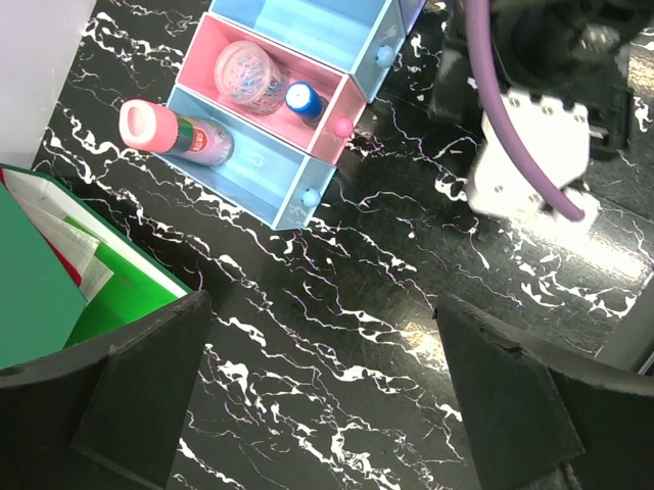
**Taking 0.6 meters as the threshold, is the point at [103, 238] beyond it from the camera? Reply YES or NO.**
NO.

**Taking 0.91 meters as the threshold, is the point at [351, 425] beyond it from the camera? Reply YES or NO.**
NO.

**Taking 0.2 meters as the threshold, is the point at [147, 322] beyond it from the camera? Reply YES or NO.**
NO.

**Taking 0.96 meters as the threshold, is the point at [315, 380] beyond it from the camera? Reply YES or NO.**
NO.

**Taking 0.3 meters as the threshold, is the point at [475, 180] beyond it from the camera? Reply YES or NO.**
NO.

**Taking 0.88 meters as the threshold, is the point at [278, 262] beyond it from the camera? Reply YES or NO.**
NO.

